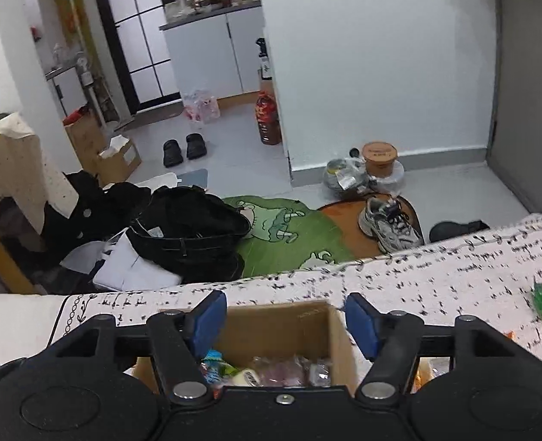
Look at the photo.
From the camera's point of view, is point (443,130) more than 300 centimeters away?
no
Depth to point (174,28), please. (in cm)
193.1
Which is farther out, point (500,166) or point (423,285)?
point (500,166)
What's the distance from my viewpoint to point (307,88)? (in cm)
112.0
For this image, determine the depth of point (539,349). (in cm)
20.6
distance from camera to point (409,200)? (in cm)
114.5
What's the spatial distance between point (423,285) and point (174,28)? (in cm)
233.4
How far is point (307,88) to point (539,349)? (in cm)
110.7
